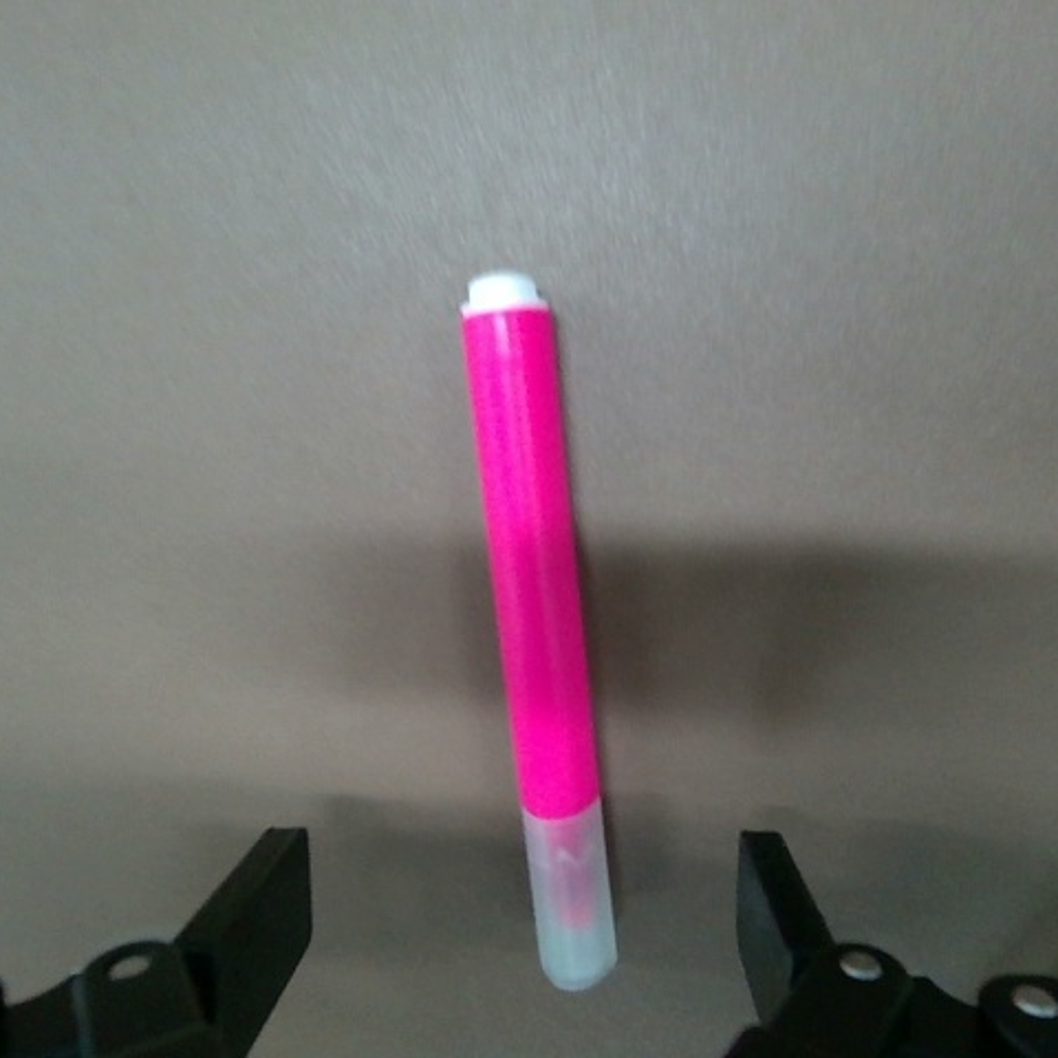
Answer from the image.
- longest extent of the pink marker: 5 inches.
